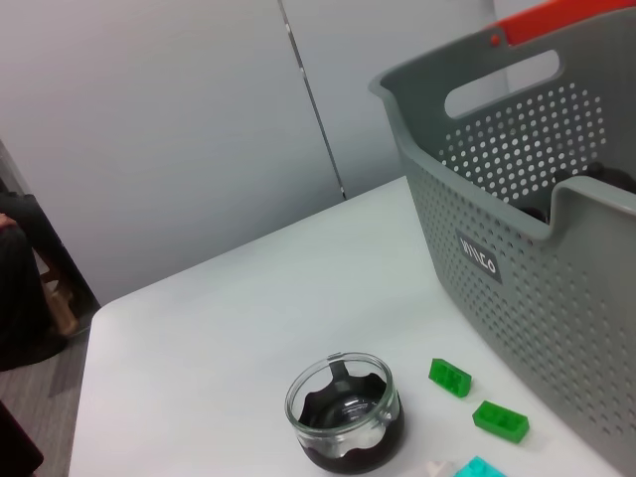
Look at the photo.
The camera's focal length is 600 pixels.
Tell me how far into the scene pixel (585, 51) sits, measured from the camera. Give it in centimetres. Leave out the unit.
54.9

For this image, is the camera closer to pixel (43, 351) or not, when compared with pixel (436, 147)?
No.

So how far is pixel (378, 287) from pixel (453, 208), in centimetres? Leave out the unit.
19.4

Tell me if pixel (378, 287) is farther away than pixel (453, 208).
Yes.

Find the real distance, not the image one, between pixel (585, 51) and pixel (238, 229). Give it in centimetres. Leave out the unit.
49.8

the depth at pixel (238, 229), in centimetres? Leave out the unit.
85.9

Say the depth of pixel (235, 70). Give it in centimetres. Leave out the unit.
76.8

